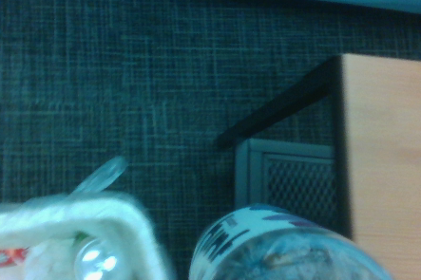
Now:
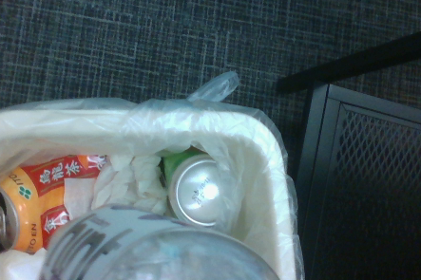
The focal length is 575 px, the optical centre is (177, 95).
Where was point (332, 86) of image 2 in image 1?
[252, 140]
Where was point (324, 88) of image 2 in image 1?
[245, 143]
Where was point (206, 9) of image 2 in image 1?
[140, 86]
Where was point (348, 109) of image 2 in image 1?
[271, 158]
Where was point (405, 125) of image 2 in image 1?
[325, 163]
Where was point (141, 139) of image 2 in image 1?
[23, 234]
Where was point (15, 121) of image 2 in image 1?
out of view
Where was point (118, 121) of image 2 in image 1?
out of view
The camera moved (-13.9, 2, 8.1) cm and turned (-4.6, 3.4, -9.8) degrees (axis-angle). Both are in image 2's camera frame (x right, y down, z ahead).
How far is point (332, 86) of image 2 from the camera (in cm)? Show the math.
In image 1: (252, 140)
Lens distortion: small
Corrected for the turn = (252, 140) rotated by (4.6, -3.4, 9.8) degrees = (213, 103)
Disparity in x = 213 - 332 = -119 px
Pixels from centre = 213 - 177 = 36 px
Depth = (focal length × move right - pixels from centre × move ahead) / disparity = (575 × (-13.9) - 36 × 8.1) / (-119) = (-7992.5 - 291.6) / (-119) = -8284.1 / (-119) = 69.6 cm
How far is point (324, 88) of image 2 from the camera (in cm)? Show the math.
In image 1: (245, 143)
Lens distortion: small
Corrected for the turn = (245, 143) rotated by (4.6, -3.4, 9.8) degrees = (205, 105)
Disparity in x = 205 - 324 = -119 px
Pixels from centre = 205 - 177 = 28 px
Depth = (focal length × move right - pixels from centre × move ahead) / disparity = (575 × (-13.9) - 28 × 8.1) / (-119) = (-7992.5 - 226.8) / (-119) = -8219.3 / (-119) = 69.1 cm
